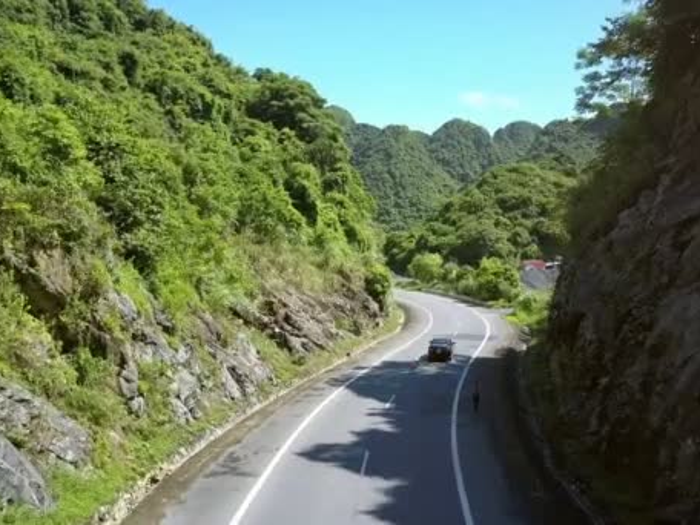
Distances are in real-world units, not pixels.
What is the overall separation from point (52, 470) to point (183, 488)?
3867 millimetres

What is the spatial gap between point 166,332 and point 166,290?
1.70 m

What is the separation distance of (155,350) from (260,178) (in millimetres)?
20061

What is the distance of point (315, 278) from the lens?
4088 centimetres

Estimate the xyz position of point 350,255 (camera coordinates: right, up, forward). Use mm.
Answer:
(39, 444, 47917)

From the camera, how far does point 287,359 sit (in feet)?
103

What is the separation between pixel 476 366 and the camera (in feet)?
123

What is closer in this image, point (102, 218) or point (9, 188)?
point (9, 188)

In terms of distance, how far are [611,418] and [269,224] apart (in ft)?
72.0

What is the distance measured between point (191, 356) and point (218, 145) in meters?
19.1

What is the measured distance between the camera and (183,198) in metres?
29.4

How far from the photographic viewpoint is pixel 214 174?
3360 cm

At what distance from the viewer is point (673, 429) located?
577 inches

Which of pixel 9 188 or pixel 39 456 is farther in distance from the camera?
pixel 9 188

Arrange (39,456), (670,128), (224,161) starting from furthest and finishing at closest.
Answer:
1. (224,161)
2. (670,128)
3. (39,456)

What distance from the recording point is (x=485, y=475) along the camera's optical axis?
62.5ft

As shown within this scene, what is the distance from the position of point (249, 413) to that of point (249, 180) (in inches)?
654

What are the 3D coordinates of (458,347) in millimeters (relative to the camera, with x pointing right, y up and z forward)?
(6358, -5014, 44017)

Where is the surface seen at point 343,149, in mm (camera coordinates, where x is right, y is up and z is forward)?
(-523, 8348, 55157)

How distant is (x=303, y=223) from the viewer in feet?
137

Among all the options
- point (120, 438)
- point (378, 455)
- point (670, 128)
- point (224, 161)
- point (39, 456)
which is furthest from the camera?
point (224, 161)

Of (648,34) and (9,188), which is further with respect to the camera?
(648,34)

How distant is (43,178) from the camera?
18640 millimetres
